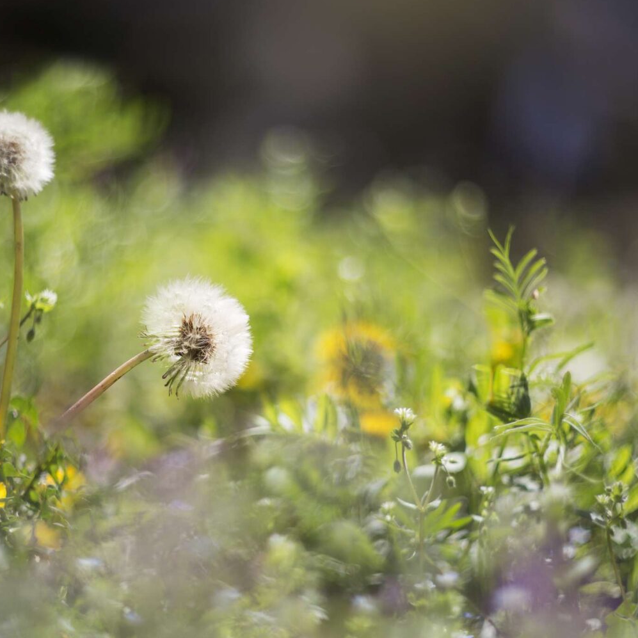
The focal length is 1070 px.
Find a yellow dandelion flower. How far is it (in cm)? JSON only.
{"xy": [358, 362], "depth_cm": 48.9}
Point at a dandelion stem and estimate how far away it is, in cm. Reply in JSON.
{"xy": [14, 317], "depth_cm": 35.1}
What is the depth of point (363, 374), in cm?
48.6
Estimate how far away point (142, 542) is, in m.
0.38
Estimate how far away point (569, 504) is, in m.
0.40
